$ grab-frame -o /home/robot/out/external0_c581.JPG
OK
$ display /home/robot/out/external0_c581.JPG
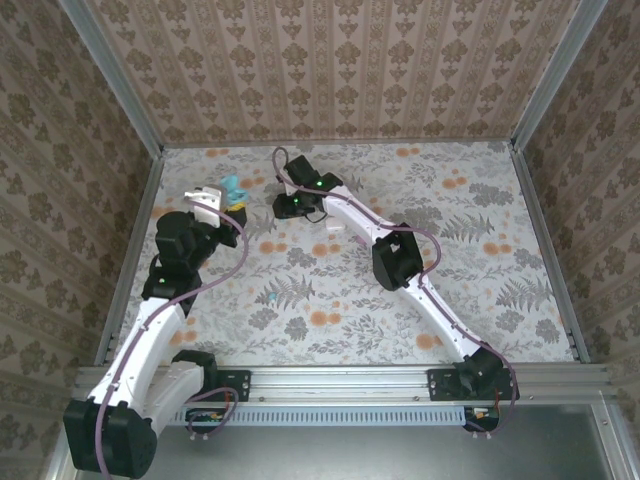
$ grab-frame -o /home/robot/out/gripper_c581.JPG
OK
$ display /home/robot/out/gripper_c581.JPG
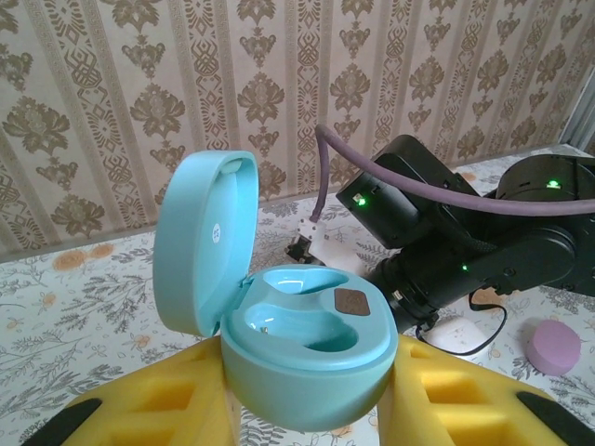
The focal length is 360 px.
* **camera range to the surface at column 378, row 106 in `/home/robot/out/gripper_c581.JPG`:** 597 millimeters.
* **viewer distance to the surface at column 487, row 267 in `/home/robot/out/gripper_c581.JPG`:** 228 millimeters.
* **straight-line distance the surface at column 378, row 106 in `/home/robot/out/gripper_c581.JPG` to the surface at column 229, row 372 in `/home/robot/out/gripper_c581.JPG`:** 586 millimeters.
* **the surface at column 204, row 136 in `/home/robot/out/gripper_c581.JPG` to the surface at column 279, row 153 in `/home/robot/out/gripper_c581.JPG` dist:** 122 millimeters.
